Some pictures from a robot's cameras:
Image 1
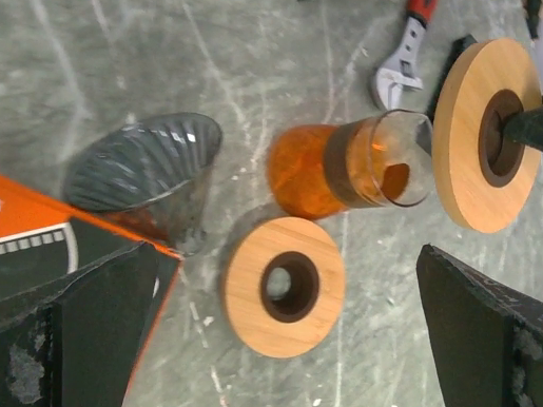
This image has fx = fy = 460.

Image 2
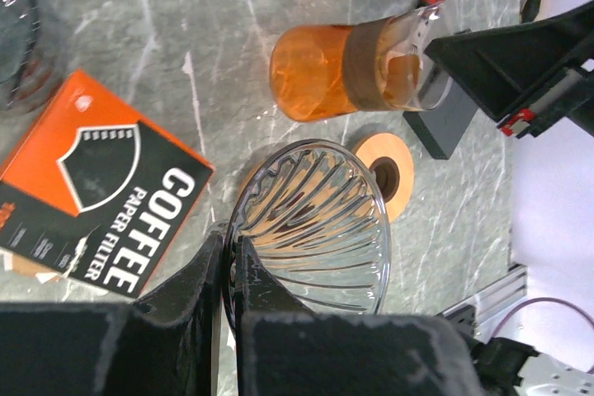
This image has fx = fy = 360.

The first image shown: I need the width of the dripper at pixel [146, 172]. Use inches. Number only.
4.0
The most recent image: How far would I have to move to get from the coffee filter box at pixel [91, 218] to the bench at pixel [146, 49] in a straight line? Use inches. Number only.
6.4
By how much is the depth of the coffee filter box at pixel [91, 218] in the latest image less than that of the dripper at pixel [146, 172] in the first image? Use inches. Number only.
3.2
